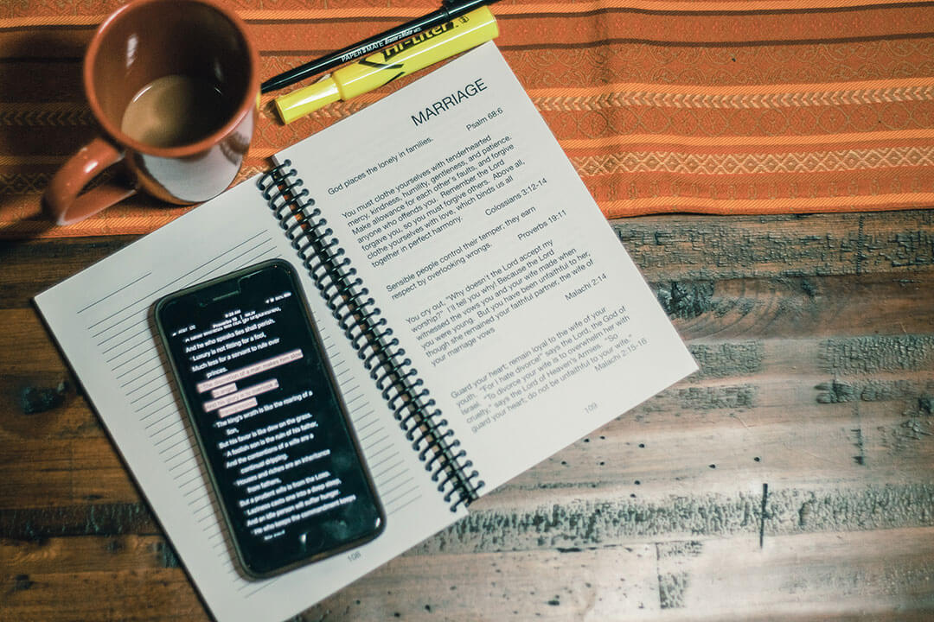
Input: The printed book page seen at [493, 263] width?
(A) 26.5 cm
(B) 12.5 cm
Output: B
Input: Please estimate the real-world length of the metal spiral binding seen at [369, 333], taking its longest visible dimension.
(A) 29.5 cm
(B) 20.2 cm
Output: B
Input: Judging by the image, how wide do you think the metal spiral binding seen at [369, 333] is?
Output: 2.0 cm.
